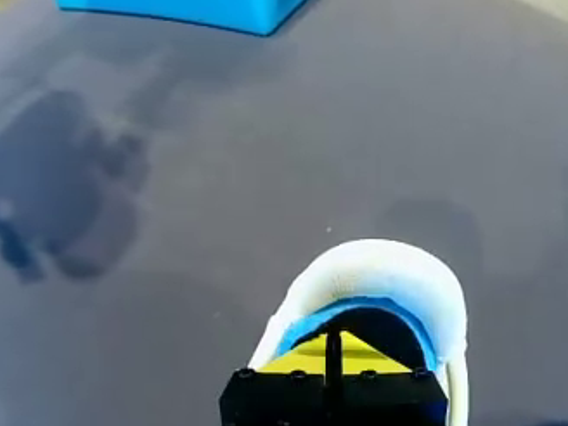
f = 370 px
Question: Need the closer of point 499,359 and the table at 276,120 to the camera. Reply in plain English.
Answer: Comparing point 499,359 with the table at 276,120, the nearer to the camera is point 499,359.

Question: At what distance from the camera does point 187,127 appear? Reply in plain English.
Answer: From the look of it, point 187,127 is 0.267 meters from the camera.

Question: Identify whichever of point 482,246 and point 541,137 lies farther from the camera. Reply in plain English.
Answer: In this photo, of point 482,246 and point 541,137, the more distant one is point 541,137.

